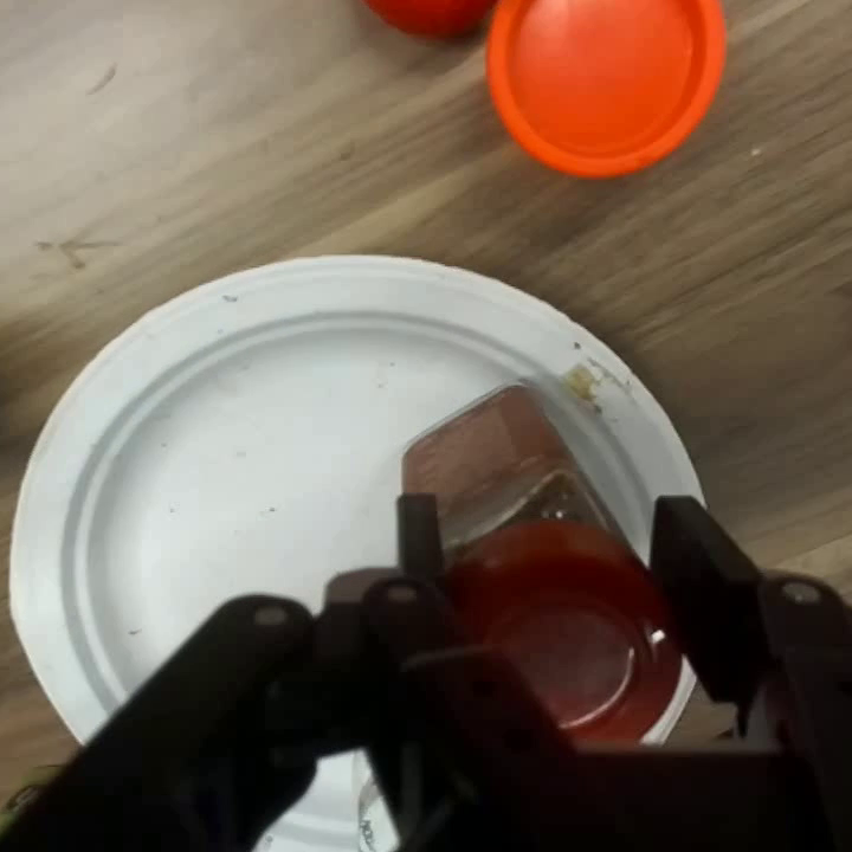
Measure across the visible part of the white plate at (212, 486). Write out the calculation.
Real span ≈ 19.3 cm
Edge pixels: (11, 557), (614, 354)
Span in the image = √((614 - 11)² + (557 - 354)²) = 636 px
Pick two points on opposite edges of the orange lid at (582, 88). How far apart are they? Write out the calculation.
Real span ≈ 4.9 cm
Edge pixels: (490, 88), (716, 88)
Span in the image = 716 - 490 = 226 px
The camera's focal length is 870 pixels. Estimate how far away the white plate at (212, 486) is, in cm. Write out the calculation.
Depth = focal length · real span / span in the image = 870 · 19.3 / 636 = 26.4 cm
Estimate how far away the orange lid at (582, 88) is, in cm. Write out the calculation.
Depth = focal length · real span / span in the image = 870 · 4.9 / 226 = 18.9 cm
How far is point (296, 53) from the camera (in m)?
0.24
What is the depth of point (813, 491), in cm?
27.3
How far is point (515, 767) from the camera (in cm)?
8.4
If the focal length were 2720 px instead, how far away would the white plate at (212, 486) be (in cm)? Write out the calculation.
Depth = focal length · real span / span in the image = 2720 · 19.3 / 636 = 82.5 cm
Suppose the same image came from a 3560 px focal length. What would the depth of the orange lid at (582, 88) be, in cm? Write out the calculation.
Depth = focal length · real span / span in the image = 3560 · 4.9 / 226 = 77.2 cm
